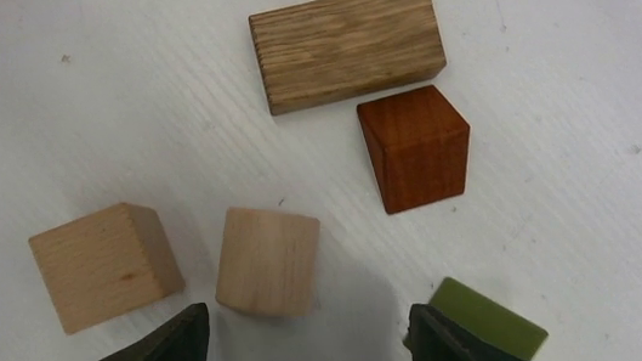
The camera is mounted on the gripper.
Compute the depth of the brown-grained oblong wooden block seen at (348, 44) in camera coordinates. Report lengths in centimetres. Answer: About 14.0cm.
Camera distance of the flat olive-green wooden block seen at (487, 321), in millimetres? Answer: About 154mm.
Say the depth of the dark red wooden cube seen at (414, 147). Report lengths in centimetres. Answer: About 14.7cm.
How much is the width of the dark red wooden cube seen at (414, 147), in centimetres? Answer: About 3.1cm.
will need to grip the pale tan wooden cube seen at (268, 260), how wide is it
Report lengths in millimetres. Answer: About 29mm.
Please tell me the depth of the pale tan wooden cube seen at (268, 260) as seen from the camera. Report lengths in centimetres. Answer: About 14.1cm.
